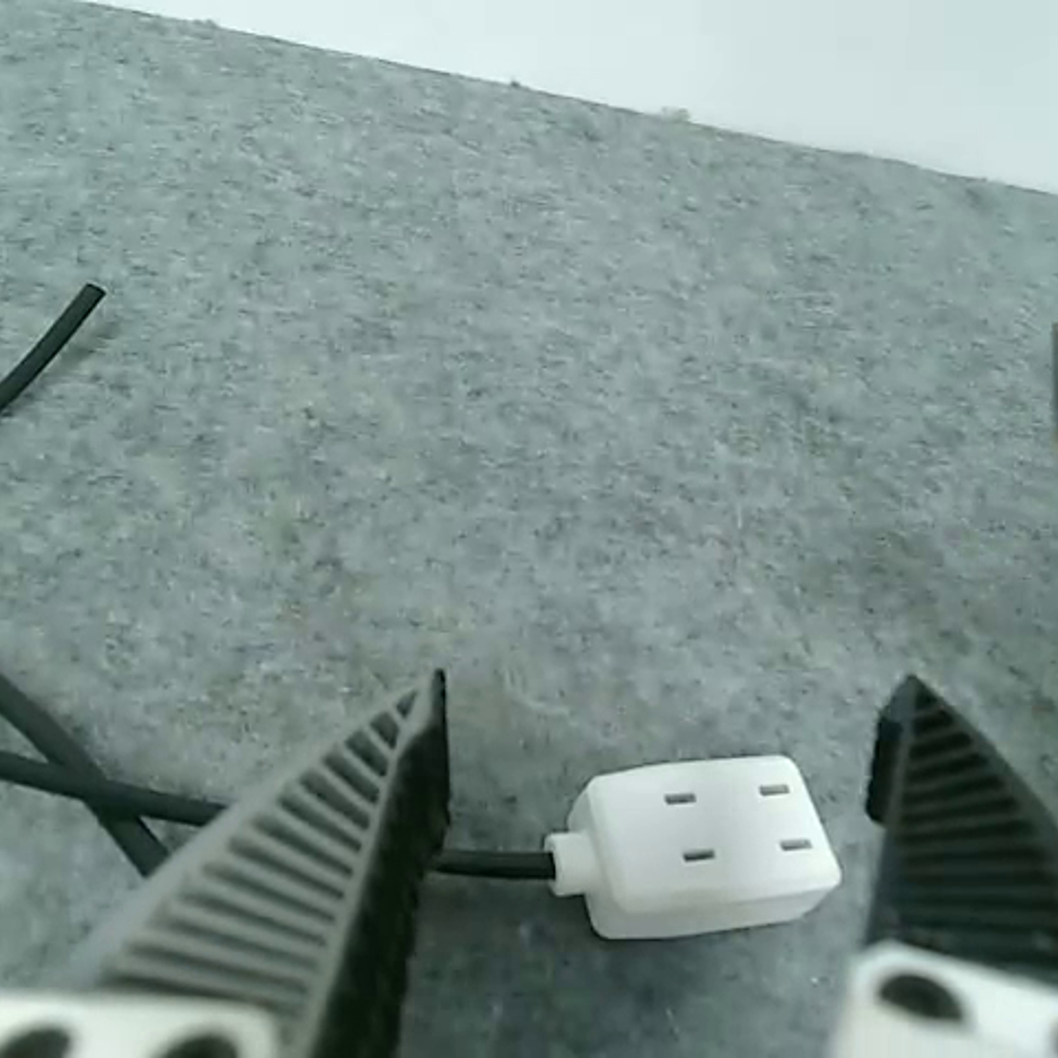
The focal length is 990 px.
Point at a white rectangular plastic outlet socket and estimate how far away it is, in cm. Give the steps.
Position in the image: (699, 843)
Edge pixels: (556, 865), (823, 830)
Apparent span = √((823 - 556)² + (865 - 830)²) = 269 px
Real span ≈ 5.4 cm
Distance from the camera = focal length · real span / apparent span = 990 · 5.4 / 269 = 19.9 cm
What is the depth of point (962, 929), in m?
0.09
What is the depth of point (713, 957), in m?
0.20
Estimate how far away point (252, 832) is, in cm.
9.9
